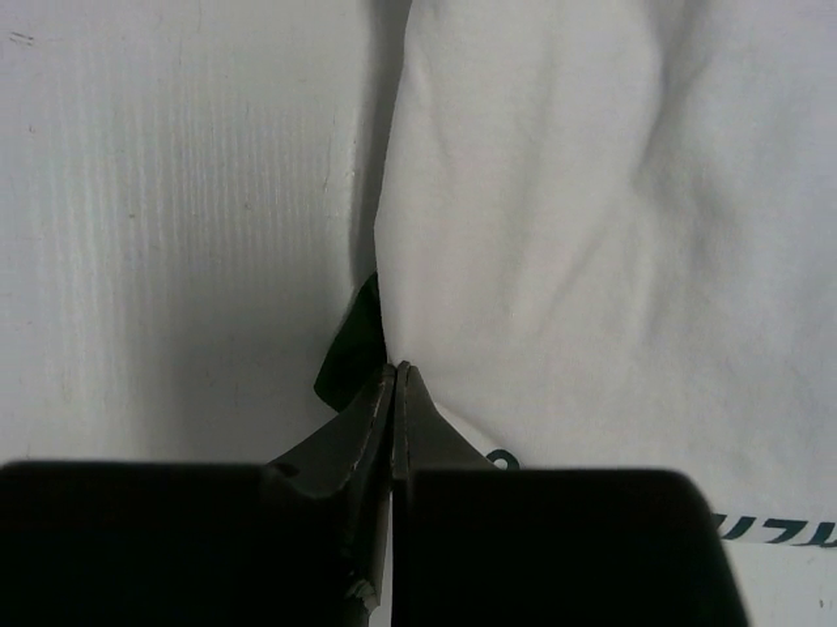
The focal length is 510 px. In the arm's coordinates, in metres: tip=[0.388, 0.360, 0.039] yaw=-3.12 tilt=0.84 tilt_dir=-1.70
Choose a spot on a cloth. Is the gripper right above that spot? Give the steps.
Cloth: pixel (589, 235)
Spot straight below the gripper: (390, 368)
Gap right in the picture ≈ 0.068 m
Gap up in the picture ≈ 0.045 m
Picture right, in the arm's axes = (cos(yaw), sin(yaw)) = (cos(-3.12), sin(-3.12)) = (-1.000, -0.022)
Picture up, in the arm's axes = (-sin(yaw), cos(yaw)) = (0.022, -1.000)
Move = gap right * picture right + gap up * picture up = 0.068 * (-1.000, -0.022) + 0.045 * (0.022, -1.000) = (-0.067, -0.046) m
Goal = tip + move = (0.388, 0.360) + (-0.067, -0.046) = (0.321, 0.314) m
Distance to move = sqrt((-0.067)^2 + (-0.046)^2) = 0.081 m
Lined up (within 0.02 m)? 0.081 >= 0.02, so no
